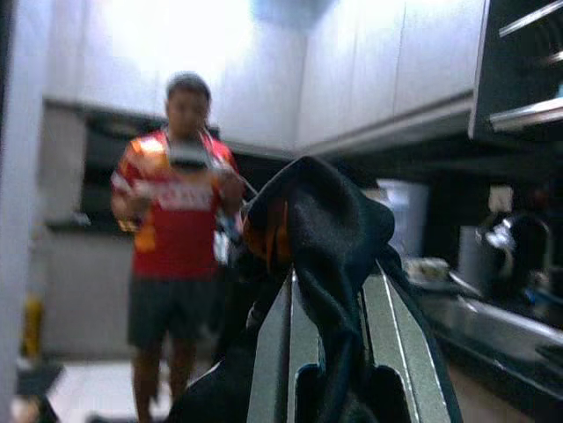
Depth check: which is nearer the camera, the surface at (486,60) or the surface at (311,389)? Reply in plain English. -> Going with the surface at (311,389).
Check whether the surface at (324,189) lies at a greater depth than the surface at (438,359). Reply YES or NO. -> YES
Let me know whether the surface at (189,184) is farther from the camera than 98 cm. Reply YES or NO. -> YES
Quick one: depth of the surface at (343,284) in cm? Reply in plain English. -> The surface at (343,284) sits about 8.0 cm away.
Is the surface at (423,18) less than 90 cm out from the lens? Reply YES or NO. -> NO
